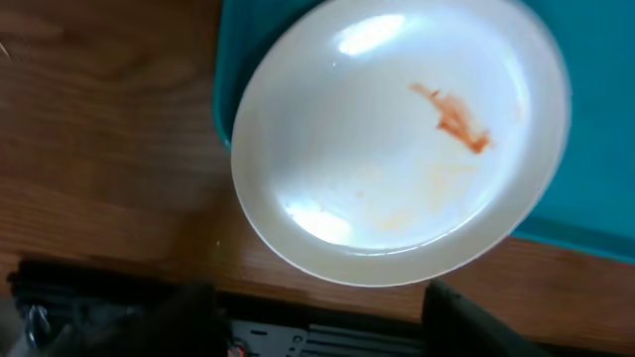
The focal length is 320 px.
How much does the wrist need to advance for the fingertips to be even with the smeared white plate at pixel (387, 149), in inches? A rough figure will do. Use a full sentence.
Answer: The axial distance from the jaws to the smeared white plate at pixel (387, 149) is 4 in.
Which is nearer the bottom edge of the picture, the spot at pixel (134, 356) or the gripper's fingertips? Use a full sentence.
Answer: The spot at pixel (134, 356) is nearer the bottom of the picture than the gripper's fingertips.
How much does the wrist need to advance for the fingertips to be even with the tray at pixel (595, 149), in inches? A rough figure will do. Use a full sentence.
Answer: The axial distance from the jaws to the tray at pixel (595, 149) is 5 in.
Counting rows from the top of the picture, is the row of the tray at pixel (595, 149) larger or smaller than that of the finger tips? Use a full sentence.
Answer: The row number is smaller for the tray at pixel (595, 149).
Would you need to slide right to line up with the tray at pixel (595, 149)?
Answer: Yes.
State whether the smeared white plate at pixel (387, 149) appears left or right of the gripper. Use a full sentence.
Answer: From the hand's current position, the smeared white plate at pixel (387, 149) is to the right.
